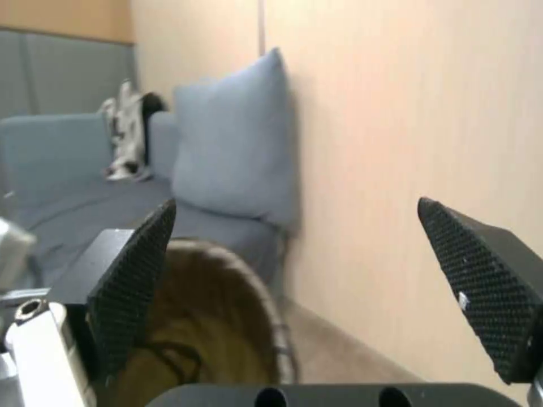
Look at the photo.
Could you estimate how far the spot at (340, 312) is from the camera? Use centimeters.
about 100.1 cm

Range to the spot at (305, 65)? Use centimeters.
about 88.0 cm

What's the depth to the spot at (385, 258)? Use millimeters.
about 835 mm

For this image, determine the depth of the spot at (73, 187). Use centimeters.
about 138.3 cm

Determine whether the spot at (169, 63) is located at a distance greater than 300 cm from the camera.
no

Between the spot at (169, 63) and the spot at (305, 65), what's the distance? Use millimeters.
about 881 mm

